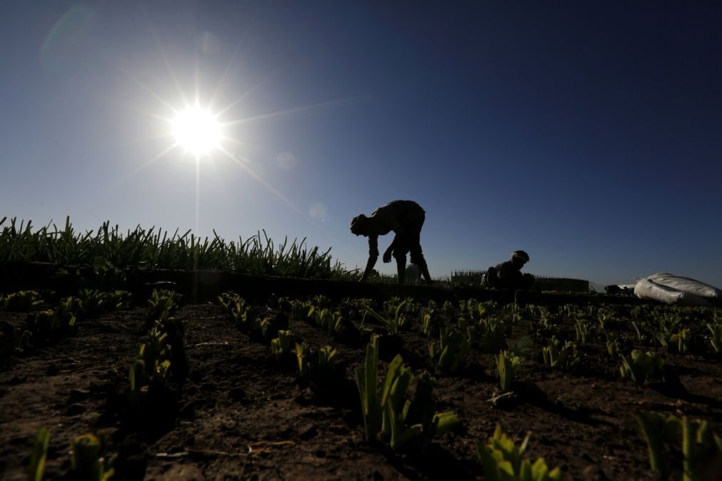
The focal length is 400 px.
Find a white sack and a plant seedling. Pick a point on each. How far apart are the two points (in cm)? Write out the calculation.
White sack: at (667, 294), depth ~ 428.4 cm
Plant seedling: at (450, 350), depth ~ 116.3 cm
Offset across the image ~ 306.9 cm
Depth offset = 428.4 - 116.3 = 312.1 cm
Distance = sqrt(offset across the image**2 + depth offset**2) = sqrt(306.9**2 + 312.1**2) = 437.7 cm
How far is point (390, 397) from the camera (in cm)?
91.4
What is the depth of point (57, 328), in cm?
120.6
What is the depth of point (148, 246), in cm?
252.8
